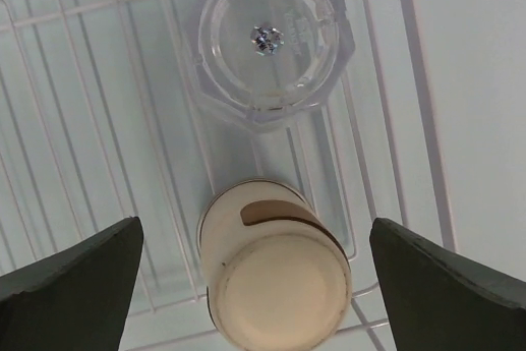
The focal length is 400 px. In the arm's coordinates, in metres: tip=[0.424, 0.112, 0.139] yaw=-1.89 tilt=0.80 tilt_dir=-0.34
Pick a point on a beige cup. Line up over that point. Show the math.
Beige cup: pixel (276, 271)
Going straight down, the gripper lands at: (255, 211)
Offset right in the image ≈ 0.009 m
Offset up in the image ≈ -0.023 m
Image right, in the arm's axes = (cos(yaw), sin(yaw)) = (cos(-1.89), sin(-1.89)) = (-0.314, -0.949)
Image up, in the arm's axes = (-sin(yaw), cos(yaw)) = (0.949, -0.314)
Move = offset right × image right + offset up × image up = 0.009 × (-0.314, -0.949) + (-0.023) × (0.949, -0.314) = (-0.025, -0.001) m
Target = tip + move = (0.424, 0.112) + (-0.025, -0.001) = (0.399, 0.111) m
Distance to move = √((-0.025)² + (-0.001)²) = 0.025 m
Lined up before the move (within 0.02 m)? 0.025 ≥ 0.02, so no
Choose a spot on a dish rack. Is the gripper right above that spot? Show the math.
Dish rack: pixel (69, 128)
Going straight down, the gripper lands at: (255, 211)
Offset right in the image ≈ -0.121 m
Offset up in the image ≈ 0.043 m
Image right, in the arm's axes = (cos(yaw), sin(yaw)) = (cos(-1.89), sin(-1.89)) = (-0.314, -0.949)
Image up, in the arm's axes = (-sin(yaw), cos(yaw)) = (0.949, -0.314)
Move = offset right × image right + offset up × image up = -0.121 × (-0.314, -0.949) + 0.043 × (0.949, -0.314) = (0.079, 0.101) m
Target = tip + move = (0.424, 0.112) + (0.079, 0.101) = (0.503, 0.213) m
Distance to move = √(0.079² + 0.101²) = 0.128 m
Lined up (within 0.02 m)? 0.128 ≥ 0.02, so no
